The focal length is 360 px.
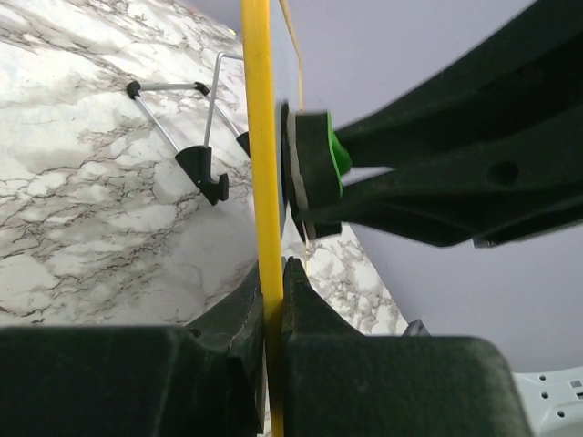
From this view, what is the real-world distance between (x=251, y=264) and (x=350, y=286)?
0.223m

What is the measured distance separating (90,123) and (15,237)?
145 millimetres

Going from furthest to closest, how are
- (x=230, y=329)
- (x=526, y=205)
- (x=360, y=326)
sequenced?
(x=360, y=326)
(x=526, y=205)
(x=230, y=329)

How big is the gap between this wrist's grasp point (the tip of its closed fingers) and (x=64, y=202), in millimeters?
218

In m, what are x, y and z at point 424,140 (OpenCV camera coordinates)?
(0.050, -0.032, 0.138)

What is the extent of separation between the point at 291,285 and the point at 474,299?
2.149 ft

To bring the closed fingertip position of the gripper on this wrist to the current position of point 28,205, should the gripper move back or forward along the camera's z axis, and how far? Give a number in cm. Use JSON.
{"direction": "forward", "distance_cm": 10.5}

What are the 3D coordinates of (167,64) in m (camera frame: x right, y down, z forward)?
(-0.178, -0.223, 0.497)

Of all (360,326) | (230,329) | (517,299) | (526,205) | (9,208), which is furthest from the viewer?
(517,299)

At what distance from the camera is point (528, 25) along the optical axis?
113 mm

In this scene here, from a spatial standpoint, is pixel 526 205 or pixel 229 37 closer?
pixel 526 205

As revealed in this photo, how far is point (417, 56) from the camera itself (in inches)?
25.34

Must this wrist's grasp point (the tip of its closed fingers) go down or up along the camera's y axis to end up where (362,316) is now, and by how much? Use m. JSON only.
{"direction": "down", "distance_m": 0.127}

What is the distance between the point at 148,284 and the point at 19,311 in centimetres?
9.2

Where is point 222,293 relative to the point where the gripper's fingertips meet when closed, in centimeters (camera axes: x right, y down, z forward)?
(-6.5, 5.2, 20.7)

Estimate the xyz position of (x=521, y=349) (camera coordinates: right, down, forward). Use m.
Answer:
(0.409, 0.227, 0.634)

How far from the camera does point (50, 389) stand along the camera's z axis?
0.032 metres

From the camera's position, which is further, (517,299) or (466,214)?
(517,299)

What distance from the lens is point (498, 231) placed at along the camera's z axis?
156mm

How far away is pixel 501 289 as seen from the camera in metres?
0.635

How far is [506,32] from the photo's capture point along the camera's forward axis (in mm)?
119

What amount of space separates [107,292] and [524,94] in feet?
0.919

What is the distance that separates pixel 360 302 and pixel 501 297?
27.4 centimetres

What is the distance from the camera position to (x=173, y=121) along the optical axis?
0.441 m

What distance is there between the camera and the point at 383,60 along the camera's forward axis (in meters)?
0.672

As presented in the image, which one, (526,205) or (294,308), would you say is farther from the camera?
(526,205)

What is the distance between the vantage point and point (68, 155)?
301 mm
